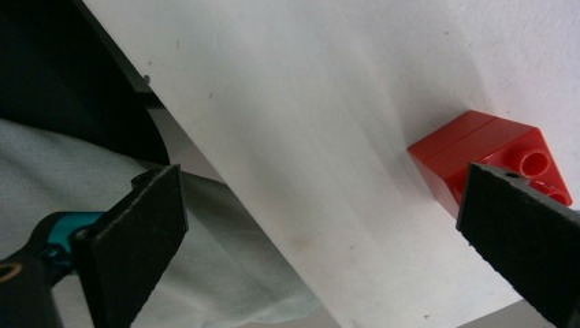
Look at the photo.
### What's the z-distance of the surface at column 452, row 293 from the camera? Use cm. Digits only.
15.7

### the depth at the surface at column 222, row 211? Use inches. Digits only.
10.1

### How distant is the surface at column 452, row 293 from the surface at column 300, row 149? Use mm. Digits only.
113

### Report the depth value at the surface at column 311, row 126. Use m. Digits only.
0.130

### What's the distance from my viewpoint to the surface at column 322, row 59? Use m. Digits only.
0.122

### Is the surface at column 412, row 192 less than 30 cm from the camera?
yes

